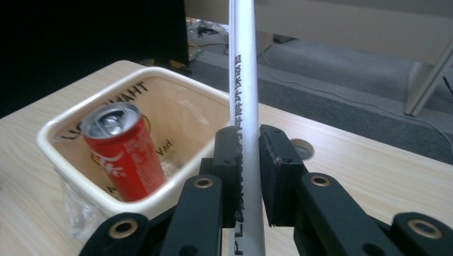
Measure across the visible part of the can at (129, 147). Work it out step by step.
Physical span ≈ 5.1 cm
Edges: (100, 163), (149, 138)
Apparent span = sqrt((149 - 100)^2 + (163 - 138)^2) = 55 px
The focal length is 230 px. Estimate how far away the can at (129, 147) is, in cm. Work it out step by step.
Distance = focal length * physical span / apparent span = 230 * 5.1 / 55 = 21.3 cm
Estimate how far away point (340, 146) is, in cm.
39.0
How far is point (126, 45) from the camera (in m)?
1.347
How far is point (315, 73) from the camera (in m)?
1.777
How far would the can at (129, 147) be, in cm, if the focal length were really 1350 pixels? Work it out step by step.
Distance = focal length * physical span / apparent span = 1350 * 5.1 / 55 = 125.2 cm
